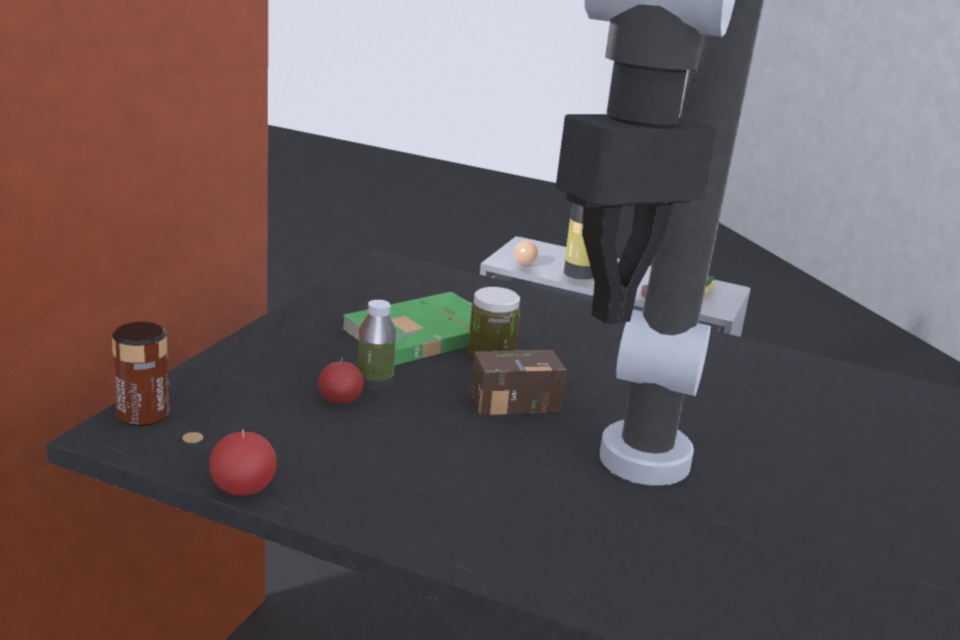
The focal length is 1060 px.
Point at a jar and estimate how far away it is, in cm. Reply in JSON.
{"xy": [494, 320], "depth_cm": 157.4}
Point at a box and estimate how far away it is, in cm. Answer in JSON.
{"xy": [517, 382], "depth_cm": 145.8}
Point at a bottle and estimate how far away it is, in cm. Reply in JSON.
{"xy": [377, 347], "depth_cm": 148.1}
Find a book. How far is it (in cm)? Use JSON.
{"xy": [423, 325], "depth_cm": 166.8}
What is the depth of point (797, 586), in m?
1.173
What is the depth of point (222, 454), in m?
1.209
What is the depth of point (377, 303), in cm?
148.4
